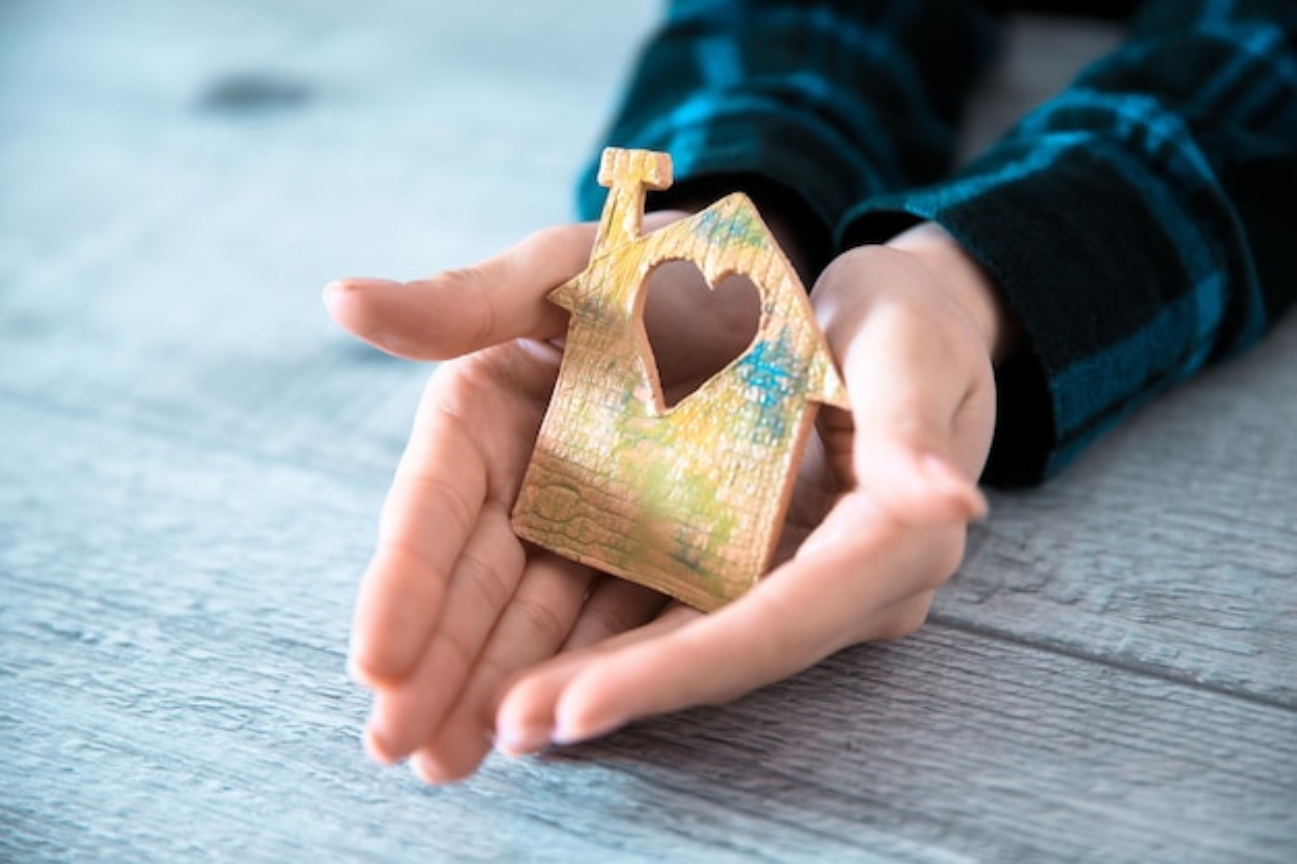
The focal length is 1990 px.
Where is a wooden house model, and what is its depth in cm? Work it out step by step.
Pixel: (690, 448)
Endpoints: (661, 589), (666, 154)
Span in the image = √((666 − 661)² + (589 − 154)²) = 435 px
Real span ≈ 7.8 cm
Depth = focal length × real span ÷ span in the image = 1990 × 7.8 ÷ 435 = 35.7 cm
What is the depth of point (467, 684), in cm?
33.7
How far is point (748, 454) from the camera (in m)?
0.349
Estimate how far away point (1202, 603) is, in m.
0.385
